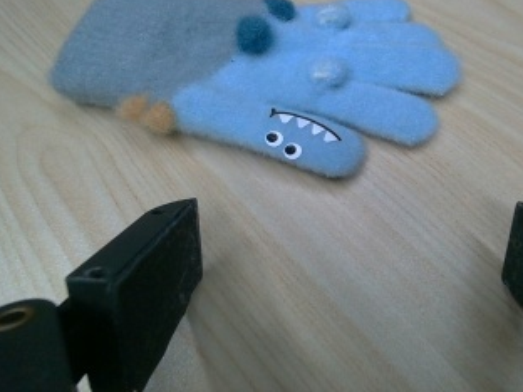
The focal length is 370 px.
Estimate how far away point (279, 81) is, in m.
0.12
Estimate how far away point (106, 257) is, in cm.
6.0
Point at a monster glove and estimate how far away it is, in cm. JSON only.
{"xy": [258, 74], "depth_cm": 12.5}
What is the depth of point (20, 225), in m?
0.11
